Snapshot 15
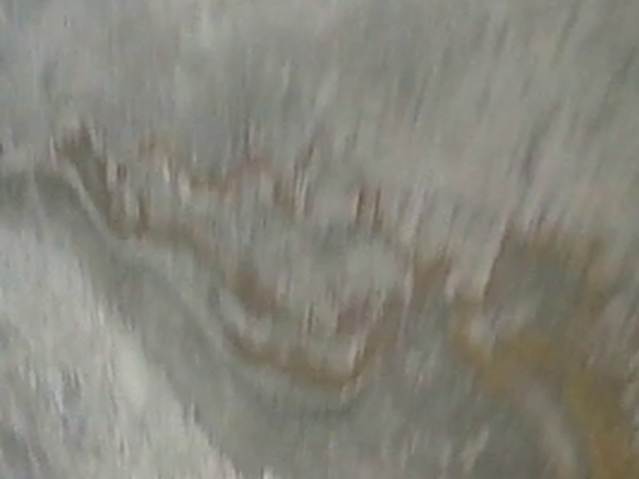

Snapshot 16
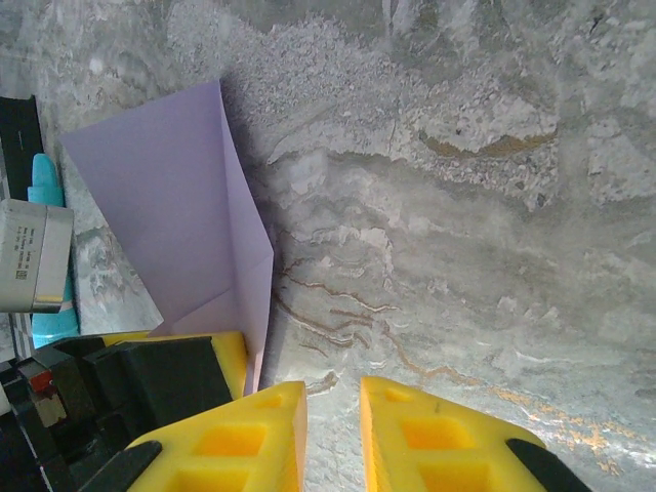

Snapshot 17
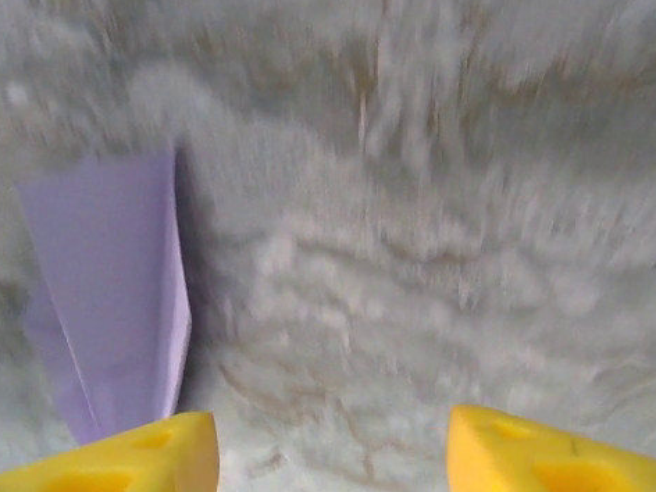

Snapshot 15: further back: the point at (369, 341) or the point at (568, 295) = the point at (369, 341)
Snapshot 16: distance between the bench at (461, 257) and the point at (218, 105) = 15 centimeters
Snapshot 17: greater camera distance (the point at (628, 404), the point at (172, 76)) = the point at (172, 76)
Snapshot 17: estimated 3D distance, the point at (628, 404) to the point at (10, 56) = 45 centimeters
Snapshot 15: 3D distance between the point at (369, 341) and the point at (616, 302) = 3 centimeters
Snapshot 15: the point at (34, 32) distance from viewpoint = 17 centimeters
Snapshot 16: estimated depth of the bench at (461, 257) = 12 centimeters
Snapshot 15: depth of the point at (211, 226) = 13 centimeters
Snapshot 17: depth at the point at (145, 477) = 7 centimeters
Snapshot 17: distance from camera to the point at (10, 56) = 40 centimeters
